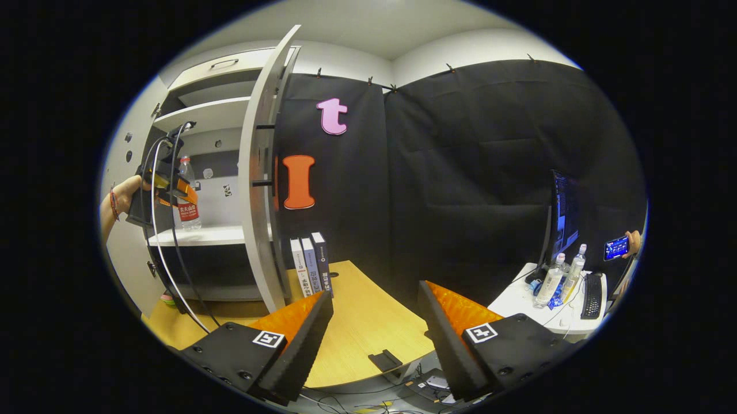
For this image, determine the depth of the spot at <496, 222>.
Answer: 0.678m
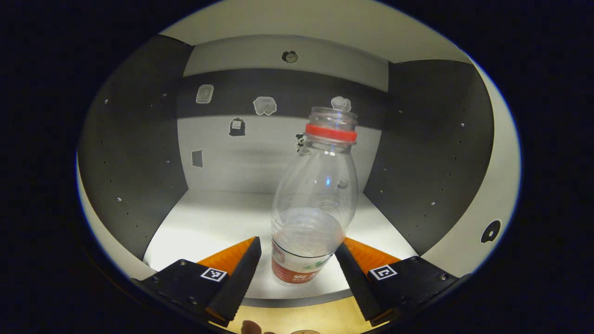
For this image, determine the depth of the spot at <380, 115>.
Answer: 0.308m
